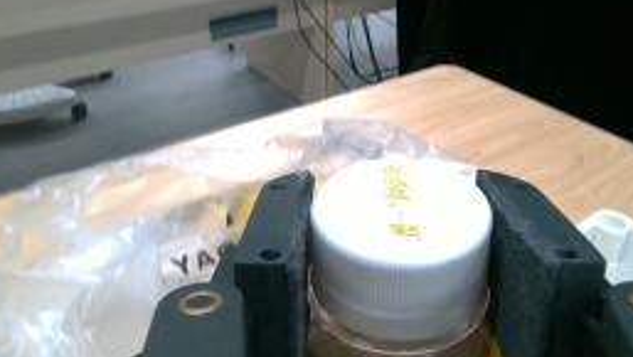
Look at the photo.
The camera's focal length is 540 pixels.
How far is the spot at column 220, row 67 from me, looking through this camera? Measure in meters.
2.25 m

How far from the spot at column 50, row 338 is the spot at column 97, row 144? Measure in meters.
1.63 m

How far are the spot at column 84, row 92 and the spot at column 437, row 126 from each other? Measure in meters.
1.83 m

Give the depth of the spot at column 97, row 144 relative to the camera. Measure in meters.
1.75 m

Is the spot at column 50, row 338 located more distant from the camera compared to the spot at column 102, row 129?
no

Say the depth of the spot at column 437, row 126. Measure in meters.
0.56 m

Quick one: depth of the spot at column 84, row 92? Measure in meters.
2.06 m

